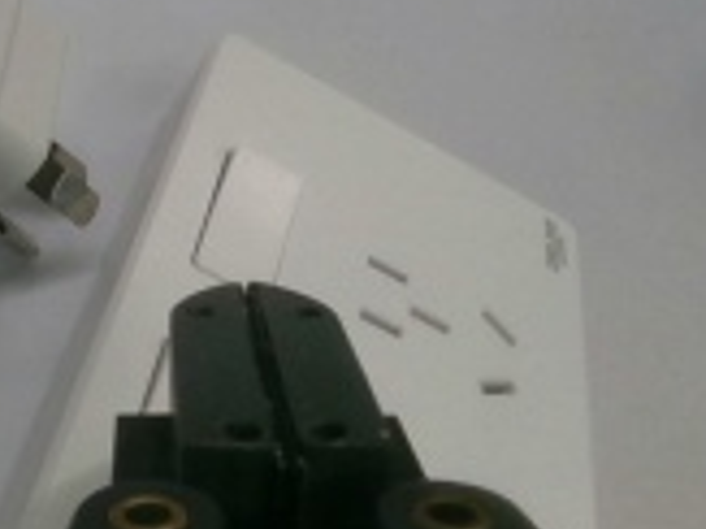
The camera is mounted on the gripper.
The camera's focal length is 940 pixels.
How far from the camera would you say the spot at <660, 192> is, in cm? 29.6 cm
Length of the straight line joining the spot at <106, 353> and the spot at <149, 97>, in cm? 8.9 cm
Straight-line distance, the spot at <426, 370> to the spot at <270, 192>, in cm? 3.9 cm
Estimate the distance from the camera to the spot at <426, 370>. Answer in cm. 15.7 cm
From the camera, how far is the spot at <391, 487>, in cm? 7.9 cm
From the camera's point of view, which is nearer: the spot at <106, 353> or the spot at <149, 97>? the spot at <106, 353>
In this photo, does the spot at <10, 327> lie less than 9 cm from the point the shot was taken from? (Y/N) N
